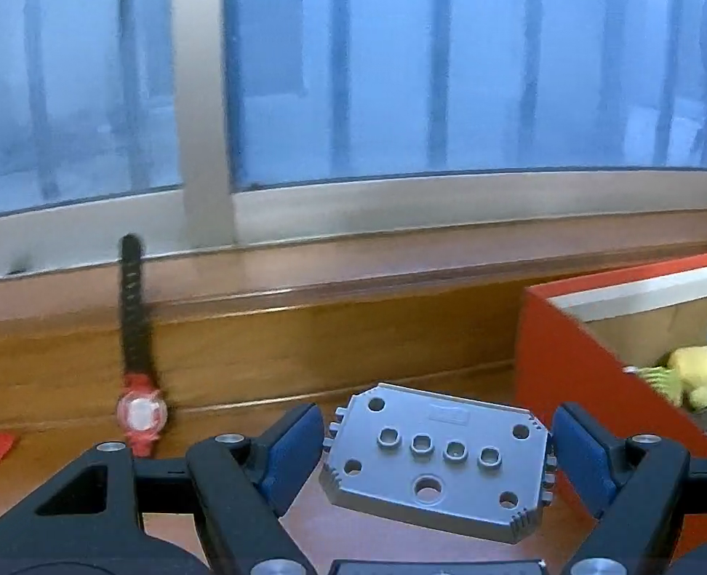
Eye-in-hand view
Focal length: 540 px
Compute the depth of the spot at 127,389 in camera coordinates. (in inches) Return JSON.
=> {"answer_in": 15.4}
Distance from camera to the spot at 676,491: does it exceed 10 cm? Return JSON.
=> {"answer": false}
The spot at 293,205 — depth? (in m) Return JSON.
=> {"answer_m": 0.486}
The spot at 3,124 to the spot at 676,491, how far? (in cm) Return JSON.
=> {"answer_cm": 60.0}
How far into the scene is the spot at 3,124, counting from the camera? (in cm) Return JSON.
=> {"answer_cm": 45.7}
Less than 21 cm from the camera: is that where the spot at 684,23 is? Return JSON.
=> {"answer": false}
